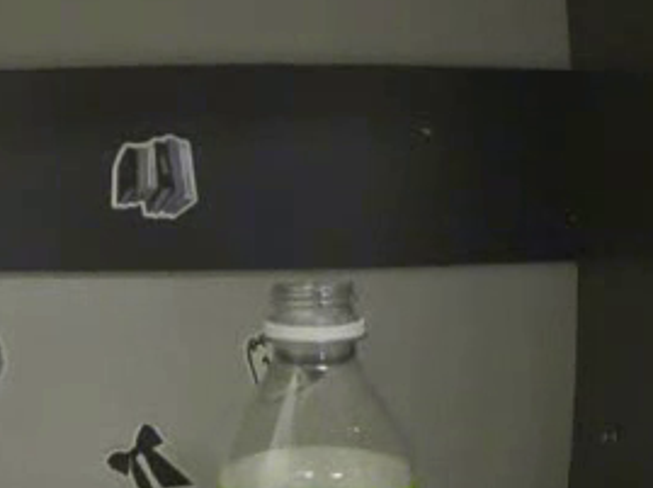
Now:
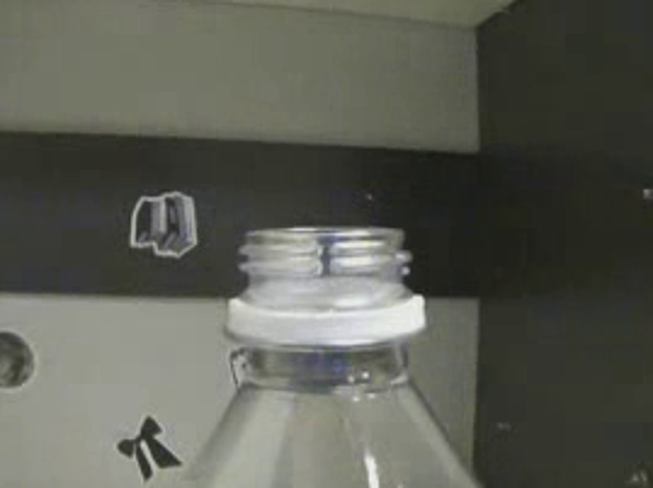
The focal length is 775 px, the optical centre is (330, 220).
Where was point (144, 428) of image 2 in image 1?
[141, 438]
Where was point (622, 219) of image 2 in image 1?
out of view
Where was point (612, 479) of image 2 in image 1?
out of view
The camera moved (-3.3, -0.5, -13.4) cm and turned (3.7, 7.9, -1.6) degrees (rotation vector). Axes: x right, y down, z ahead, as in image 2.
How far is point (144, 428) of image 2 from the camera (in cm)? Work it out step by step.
In image 1: (141, 438)
Lens distortion: too large to triangulate
Estimated depth ~ 51.0 cm
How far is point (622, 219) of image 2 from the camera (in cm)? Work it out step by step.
In image 1: out of view, so can't triangulate
Estimated depth ~ 39.4 cm
